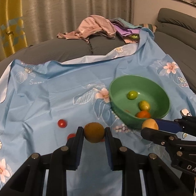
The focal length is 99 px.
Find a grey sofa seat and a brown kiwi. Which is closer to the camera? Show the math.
Grey sofa seat: pixel (69, 50), depth ~ 50.6 cm
Brown kiwi: pixel (94, 132), depth ~ 10.8 cm
Compare the depths: 10.8 < 50.6
Answer: brown kiwi
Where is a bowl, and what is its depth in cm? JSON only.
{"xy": [119, 90], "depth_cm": 35.8}
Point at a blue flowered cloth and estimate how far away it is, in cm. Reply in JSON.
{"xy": [56, 100], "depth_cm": 36.5}
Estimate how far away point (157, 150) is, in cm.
21.7
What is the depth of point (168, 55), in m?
0.526
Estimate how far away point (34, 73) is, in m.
0.453
